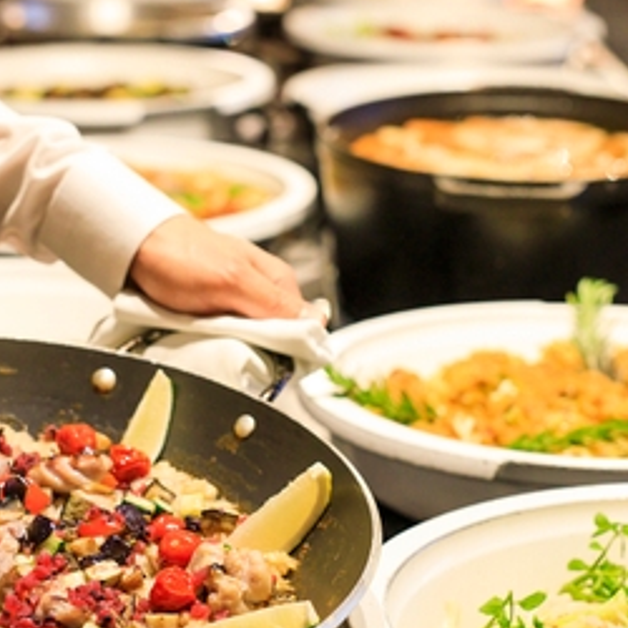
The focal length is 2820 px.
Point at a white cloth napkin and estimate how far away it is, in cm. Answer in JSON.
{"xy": [217, 342], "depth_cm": 145.7}
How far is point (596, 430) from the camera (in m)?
1.533
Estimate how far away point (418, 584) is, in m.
1.328
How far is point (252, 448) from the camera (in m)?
1.359
